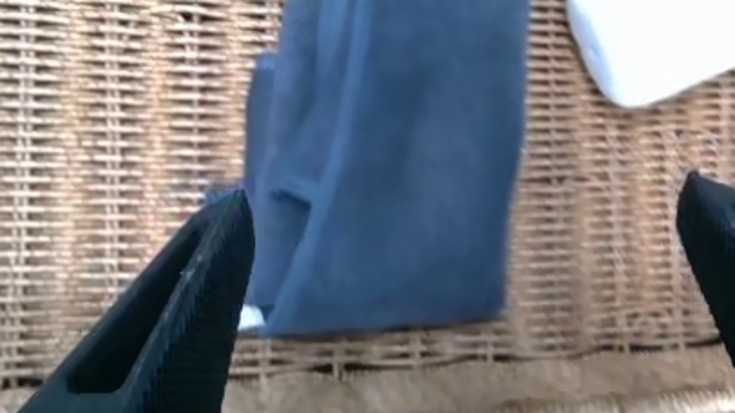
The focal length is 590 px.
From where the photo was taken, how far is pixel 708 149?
0.25 metres

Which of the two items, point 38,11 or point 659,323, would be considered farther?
point 659,323

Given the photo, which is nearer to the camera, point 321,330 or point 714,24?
point 321,330

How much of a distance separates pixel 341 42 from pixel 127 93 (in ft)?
0.28

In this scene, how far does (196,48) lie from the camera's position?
0.738 feet

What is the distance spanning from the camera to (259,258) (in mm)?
199

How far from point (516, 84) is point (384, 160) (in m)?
0.06

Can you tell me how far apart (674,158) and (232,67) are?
19.1 centimetres

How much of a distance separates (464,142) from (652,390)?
10.6 centimetres

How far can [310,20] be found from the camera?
0.21m

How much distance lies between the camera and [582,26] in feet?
0.76

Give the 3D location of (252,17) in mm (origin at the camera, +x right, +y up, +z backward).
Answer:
(-43, 72, -228)

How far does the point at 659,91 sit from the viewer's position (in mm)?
230

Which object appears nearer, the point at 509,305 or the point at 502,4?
the point at 502,4

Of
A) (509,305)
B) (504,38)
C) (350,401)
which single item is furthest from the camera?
(509,305)

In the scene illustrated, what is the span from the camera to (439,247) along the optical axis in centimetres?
19.6

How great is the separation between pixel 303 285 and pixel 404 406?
1.98 inches

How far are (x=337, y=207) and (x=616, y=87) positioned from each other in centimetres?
12.8

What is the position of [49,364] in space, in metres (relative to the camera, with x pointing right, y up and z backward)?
(-0.111, -0.056, -0.213)

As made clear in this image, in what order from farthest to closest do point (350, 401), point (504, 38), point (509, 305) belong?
1. point (509, 305)
2. point (504, 38)
3. point (350, 401)

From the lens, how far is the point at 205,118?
0.22 metres

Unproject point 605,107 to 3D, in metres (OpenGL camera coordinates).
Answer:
(0.103, 0.043, -0.246)

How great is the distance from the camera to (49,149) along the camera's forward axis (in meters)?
0.22
